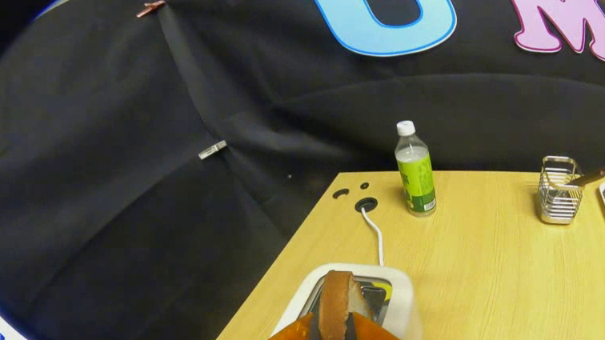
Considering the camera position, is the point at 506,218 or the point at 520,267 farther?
the point at 506,218

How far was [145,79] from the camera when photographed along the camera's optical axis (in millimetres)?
728

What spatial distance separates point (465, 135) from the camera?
55.0 cm

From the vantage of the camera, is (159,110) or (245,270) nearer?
(159,110)

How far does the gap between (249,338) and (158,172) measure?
2.038 ft

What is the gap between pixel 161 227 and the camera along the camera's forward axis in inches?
28.71

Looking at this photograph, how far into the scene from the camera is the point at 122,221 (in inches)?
25.33

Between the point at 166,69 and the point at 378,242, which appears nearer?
the point at 378,242

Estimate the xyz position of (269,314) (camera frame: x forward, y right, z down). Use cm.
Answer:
(44.1, -7.6, 32.2)

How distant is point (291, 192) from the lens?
0.988m

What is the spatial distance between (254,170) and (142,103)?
50.2cm

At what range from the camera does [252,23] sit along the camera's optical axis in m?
0.636

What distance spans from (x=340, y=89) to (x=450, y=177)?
384 mm

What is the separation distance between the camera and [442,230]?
0.451 metres

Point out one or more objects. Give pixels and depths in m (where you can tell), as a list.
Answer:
- light wood-grain table (497, 275): 0.300 m
- white rectangular toaster (405, 299): 0.189 m
- thin white cord (376, 230)
- small metal wire basket (557, 191)

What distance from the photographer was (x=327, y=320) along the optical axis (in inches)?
4.52

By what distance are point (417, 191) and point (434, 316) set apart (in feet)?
0.921

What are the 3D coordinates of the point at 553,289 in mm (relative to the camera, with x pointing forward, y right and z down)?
(210, 371, 183)
